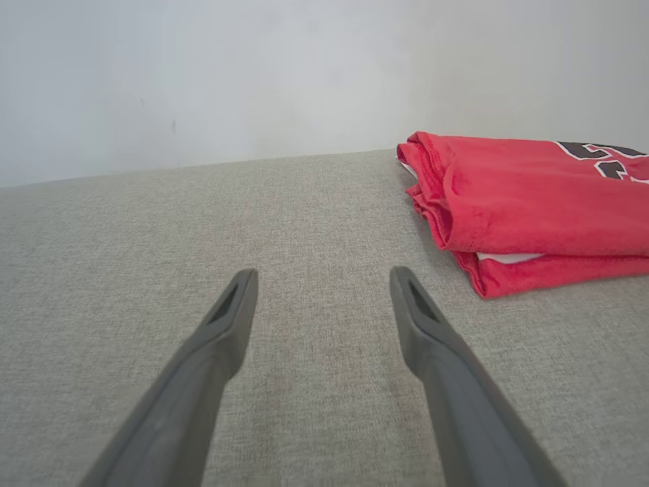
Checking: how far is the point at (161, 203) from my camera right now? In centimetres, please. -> 27.4 cm.
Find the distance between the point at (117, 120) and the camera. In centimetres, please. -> 50.5 cm.
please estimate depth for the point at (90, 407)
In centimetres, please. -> 13.1 cm.
